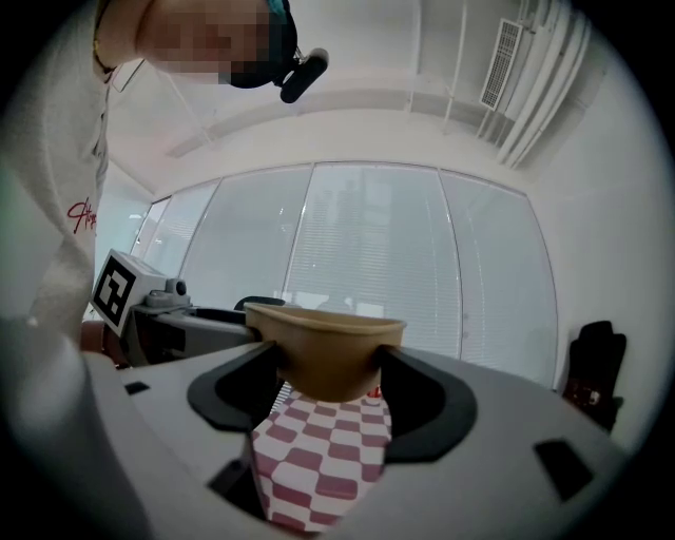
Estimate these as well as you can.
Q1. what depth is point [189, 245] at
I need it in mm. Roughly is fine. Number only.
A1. 1133

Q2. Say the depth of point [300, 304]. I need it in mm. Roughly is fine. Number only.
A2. 891

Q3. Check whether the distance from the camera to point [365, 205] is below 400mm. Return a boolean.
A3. False

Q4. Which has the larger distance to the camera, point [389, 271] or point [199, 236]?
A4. point [199, 236]

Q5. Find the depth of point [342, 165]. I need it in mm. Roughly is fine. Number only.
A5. 1132

